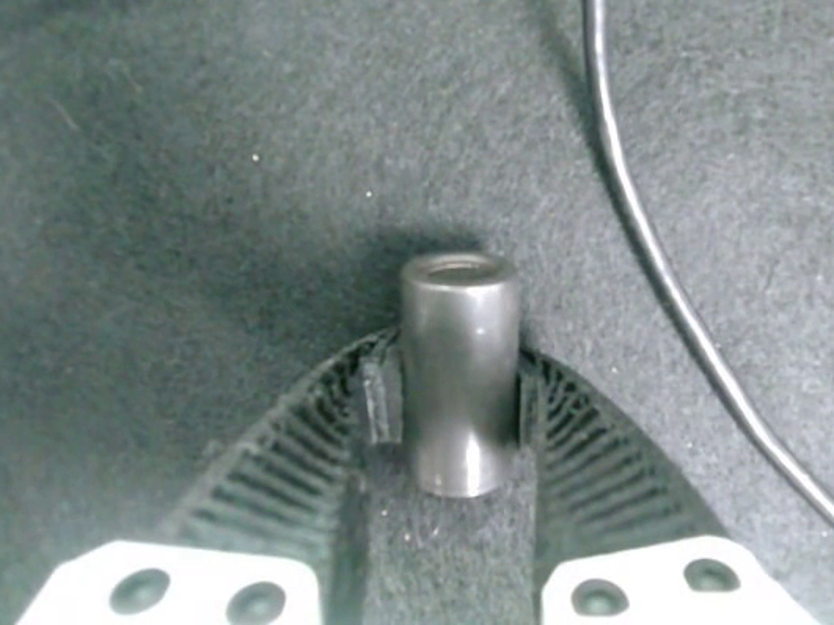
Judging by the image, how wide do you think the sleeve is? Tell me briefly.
Maybe 0.7 inches.

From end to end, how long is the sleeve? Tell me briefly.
Looks like 1.5 inches.

